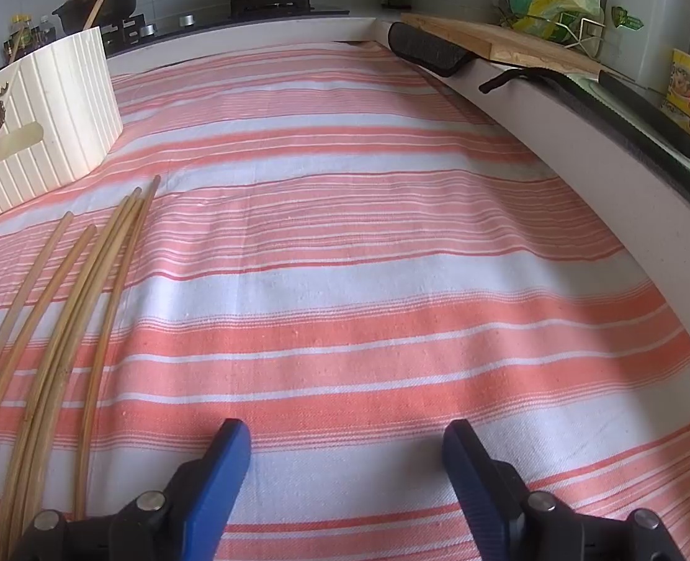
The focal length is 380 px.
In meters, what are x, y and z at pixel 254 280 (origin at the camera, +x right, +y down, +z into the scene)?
(-0.040, 0.000, 0.166)

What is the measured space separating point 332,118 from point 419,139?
0.077m

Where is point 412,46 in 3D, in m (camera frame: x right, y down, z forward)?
(0.087, -0.311, 0.429)

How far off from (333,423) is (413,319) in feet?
0.174

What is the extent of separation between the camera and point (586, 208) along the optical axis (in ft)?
0.703

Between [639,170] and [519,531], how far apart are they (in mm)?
186

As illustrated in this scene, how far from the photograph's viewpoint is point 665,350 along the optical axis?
13.7 cm

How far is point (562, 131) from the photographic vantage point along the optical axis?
209 millimetres

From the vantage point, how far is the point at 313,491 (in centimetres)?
10.2

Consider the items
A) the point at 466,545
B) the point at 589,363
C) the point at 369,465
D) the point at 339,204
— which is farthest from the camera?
the point at 339,204

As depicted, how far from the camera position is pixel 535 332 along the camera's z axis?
14.2 centimetres

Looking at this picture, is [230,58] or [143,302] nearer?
[143,302]

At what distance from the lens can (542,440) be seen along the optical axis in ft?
0.357

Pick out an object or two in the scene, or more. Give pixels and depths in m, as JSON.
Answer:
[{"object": "cutting board", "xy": [506, 41], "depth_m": 0.301}, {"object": "chopsticks", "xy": [59, 331], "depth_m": 0.144}]

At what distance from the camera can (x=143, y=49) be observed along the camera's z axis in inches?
20.90

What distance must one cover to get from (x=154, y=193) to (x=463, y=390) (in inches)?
8.57

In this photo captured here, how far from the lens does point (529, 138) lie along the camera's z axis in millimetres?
248

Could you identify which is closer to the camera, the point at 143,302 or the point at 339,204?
the point at 143,302
